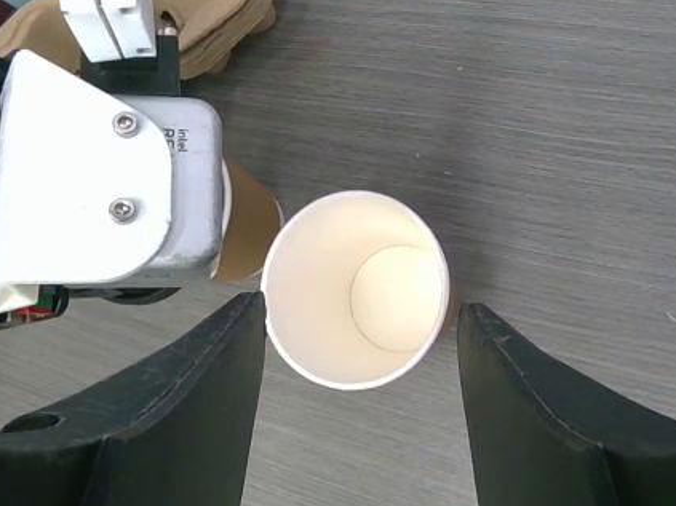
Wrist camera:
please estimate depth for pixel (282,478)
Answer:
about 37.6 cm
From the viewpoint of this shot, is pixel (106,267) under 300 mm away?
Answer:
yes
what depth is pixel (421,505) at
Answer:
about 34.5 cm
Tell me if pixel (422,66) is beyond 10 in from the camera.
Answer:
yes
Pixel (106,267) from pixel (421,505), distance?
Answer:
about 26.7 cm
